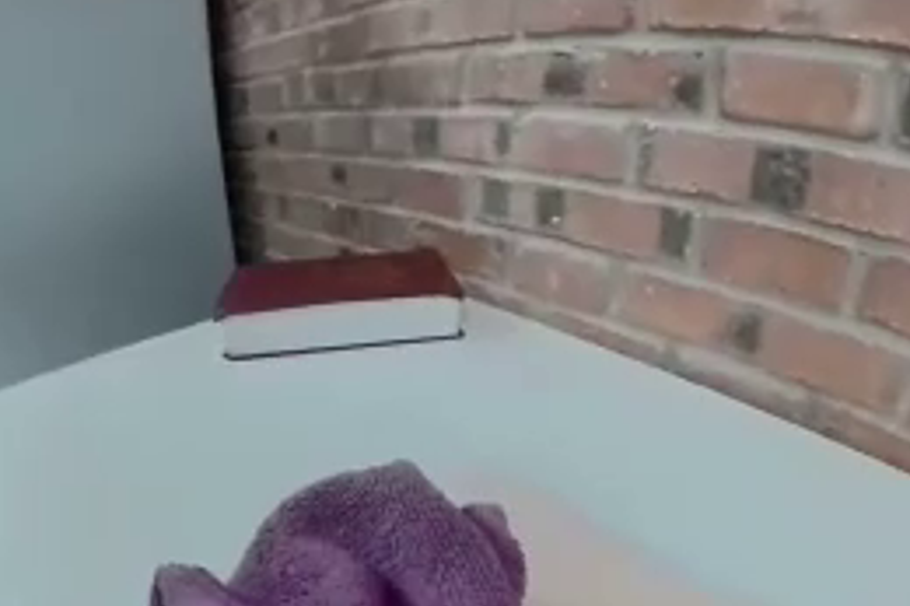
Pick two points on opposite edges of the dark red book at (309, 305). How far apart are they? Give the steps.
True size ≈ 21.7 cm
Opposite edges: (218, 314), (458, 292)
Size in the image = √((458 - 218)² + (314 - 292)²) = 241 px
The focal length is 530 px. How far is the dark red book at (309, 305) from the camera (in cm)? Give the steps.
Depth = focal length × true size / size in the image = 530 × 21.7 / 241 = 47.7 cm
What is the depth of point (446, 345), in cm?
48.1
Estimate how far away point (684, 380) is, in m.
0.425
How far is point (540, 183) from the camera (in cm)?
47.2
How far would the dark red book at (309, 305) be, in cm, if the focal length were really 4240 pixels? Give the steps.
Depth = focal length × true size / size in the image = 4240 × 21.7 / 241 = 381.8 cm
